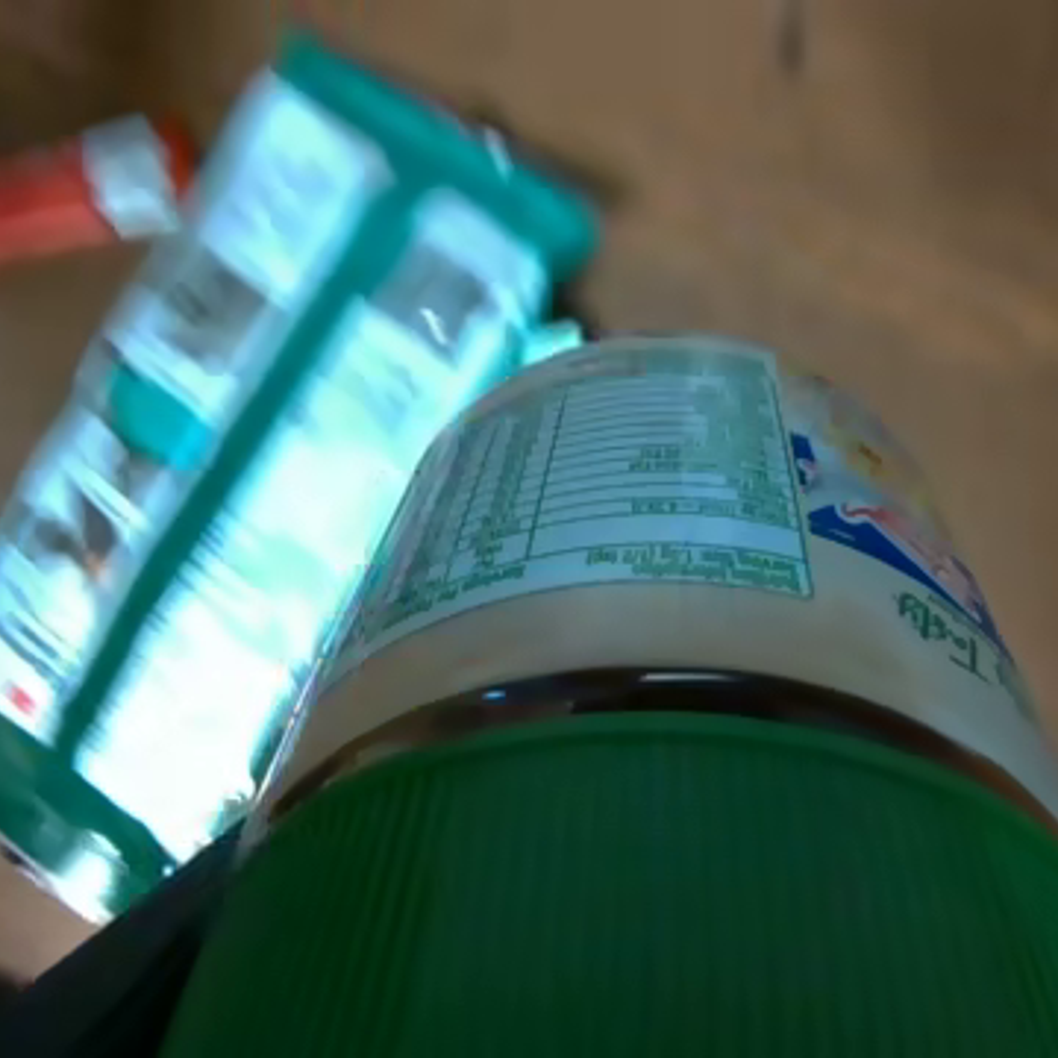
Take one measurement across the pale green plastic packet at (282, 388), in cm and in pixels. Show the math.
Real span ≈ 30.9 cm
Edges: (2, 839), (451, 118)
Span in the image = √((451 - 2)² + (839 - 118)²) = 849 px
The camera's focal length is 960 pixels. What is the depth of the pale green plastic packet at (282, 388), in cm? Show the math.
Depth = focal length · real span / span in the image = 960 · 30.9 / 849 = 34.9 cm
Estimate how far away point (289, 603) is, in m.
0.321
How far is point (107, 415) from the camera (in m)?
0.339
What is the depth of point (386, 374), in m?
0.316
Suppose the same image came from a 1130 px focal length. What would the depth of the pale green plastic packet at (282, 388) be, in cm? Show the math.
Depth = focal length · real span / span in the image = 1130 · 30.9 / 849 = 41.1 cm
